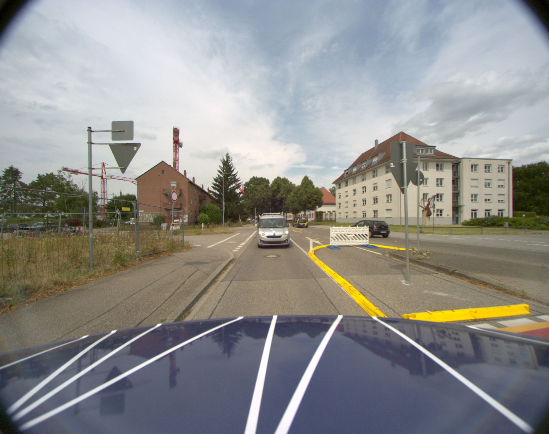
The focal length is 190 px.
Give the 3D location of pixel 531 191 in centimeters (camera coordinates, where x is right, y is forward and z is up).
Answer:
(7402, 5584, 788)

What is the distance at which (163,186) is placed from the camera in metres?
38.0

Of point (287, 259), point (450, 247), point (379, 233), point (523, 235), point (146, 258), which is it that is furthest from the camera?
point (523, 235)

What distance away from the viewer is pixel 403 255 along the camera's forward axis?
7.63 metres

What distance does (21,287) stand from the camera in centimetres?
371

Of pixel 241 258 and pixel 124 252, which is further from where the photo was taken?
pixel 241 258

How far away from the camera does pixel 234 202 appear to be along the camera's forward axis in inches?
1947

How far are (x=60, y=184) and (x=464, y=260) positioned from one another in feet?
219

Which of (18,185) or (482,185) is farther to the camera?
(18,185)

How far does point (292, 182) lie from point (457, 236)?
58.5 m

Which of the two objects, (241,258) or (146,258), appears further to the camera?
(241,258)

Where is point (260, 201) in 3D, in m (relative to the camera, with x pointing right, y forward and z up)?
(-4.72, 60.45, 5.69)

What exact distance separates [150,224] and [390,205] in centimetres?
4557

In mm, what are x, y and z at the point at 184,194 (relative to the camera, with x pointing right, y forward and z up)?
(-18281, 38610, 5013)

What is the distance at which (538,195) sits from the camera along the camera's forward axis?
5211 cm

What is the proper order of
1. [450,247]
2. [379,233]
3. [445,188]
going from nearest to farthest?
[450,247], [379,233], [445,188]

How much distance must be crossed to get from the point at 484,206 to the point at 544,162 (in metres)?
44.2

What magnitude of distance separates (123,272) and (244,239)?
437 inches

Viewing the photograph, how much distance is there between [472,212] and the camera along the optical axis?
35080mm

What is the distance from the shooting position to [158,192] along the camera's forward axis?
37856 millimetres

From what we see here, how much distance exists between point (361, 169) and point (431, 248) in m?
37.2

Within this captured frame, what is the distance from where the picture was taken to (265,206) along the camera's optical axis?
62.9 m

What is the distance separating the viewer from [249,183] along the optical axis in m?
74.1
